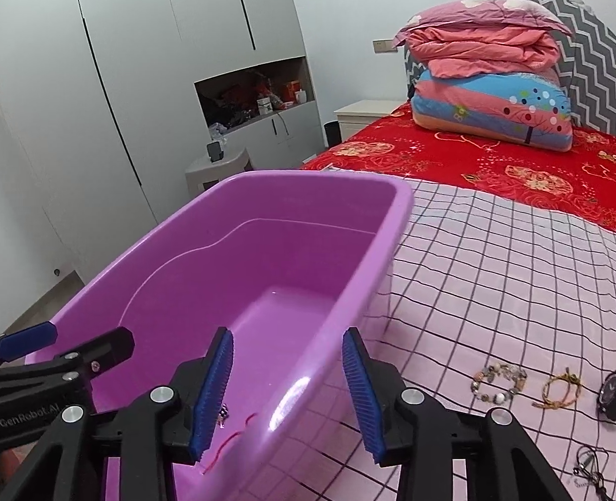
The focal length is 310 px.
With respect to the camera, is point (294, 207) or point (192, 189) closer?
point (294, 207)

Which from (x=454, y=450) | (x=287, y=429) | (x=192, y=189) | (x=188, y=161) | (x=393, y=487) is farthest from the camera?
(x=188, y=161)

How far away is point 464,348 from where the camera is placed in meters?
0.33

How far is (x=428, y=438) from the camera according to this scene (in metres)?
0.07

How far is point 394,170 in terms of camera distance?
79.4cm

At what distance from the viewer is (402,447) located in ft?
0.22

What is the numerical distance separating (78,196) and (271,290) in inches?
50.82

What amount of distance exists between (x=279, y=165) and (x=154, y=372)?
6.574ft

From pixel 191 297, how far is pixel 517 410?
418mm

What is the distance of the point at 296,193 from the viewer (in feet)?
1.22

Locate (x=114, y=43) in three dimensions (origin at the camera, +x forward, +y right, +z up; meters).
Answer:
(1.021, -0.924, 1.047)

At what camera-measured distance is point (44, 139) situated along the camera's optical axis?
93.3 centimetres

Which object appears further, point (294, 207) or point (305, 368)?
point (294, 207)

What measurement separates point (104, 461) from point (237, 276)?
0.37m

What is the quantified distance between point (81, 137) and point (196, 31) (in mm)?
884

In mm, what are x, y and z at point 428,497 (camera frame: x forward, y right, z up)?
(48, 28, -54)

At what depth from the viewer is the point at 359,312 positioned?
0.566ft

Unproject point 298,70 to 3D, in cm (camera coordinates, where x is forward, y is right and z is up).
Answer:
(214.8, -5.2, 143.7)

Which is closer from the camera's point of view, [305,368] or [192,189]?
[305,368]

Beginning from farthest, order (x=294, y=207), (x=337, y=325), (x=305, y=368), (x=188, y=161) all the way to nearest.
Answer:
1. (x=188, y=161)
2. (x=294, y=207)
3. (x=337, y=325)
4. (x=305, y=368)

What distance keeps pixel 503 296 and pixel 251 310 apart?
1.247 ft

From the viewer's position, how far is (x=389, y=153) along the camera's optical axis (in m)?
0.91

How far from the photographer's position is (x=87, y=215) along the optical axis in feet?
4.00
